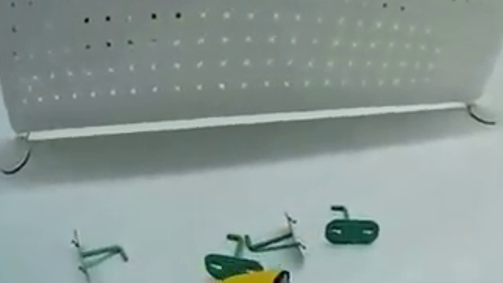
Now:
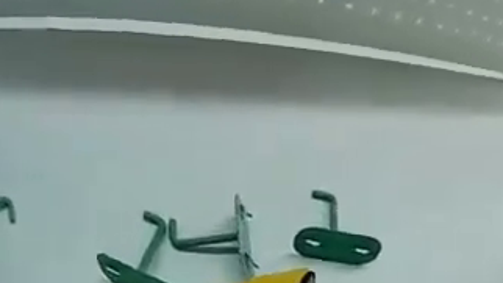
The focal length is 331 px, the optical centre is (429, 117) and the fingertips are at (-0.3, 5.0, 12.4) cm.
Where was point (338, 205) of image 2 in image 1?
[348, 211]
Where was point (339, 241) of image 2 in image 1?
[353, 227]
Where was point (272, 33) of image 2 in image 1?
[264, 113]
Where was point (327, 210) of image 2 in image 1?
[342, 215]
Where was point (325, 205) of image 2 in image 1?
[341, 213]
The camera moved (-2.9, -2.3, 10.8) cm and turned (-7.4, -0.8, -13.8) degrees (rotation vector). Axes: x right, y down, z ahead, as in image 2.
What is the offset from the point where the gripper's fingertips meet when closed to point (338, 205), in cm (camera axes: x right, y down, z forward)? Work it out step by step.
Match in image 1: (348, 211)
Lens distortion: small
Without the rotation = (348, 211) rotated by (7.4, 0.8, 13.8) degrees = (340, 146)
Shift in y = 146 - 205 = -59 px
Pixels from centre = 146 - 117 = 29 px
Depth = (focal length * move down - pixels from centre * move ahead) / shift = (331 * (-2.3) - 29 * 10.8) / (-59) = (-761.3 - 313.2) / (-59) = -1074.5 / (-59) = 18.2 cm
Right of the camera ~ -5.3 cm
Down from the camera ~ 5.1 cm
Offset = (right, down, depth) - fingertips = (-5.3, 5.1, 18.2) - (-0.3, 5.0, 12.4) = (-5.0, 0.1, 5.8) cm
Between the fingers? no
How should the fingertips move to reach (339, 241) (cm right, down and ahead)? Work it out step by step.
Match in image 1: (353, 227)
Lens distortion: large, but it mostly cancels out here
Without the rotation = (353, 227) rotated by (7.4, 0.8, 13.8) degrees = (342, 162)
Shift in y = 162 - 241 = -79 px
Pixels from centre = 162 - 117 = 45 px
Depth = (focal length * move down - pixels from centre * move ahead) / shift = (331 * (-2.3) - 45 * 10.8) / (-79) = (-761.3 - 486) / (-79) = -1247.3 / (-79) = 15.8 cm
Right of the camera ~ -4.6 cm
Down from the camera ~ 6.4 cm
Offset = (right, down, depth) - fingertips = (-4.6, 6.4, 15.8) - (-0.3, 5.0, 12.4) = (-4.3, 1.4, 3.4) cm
Between the fingers? no
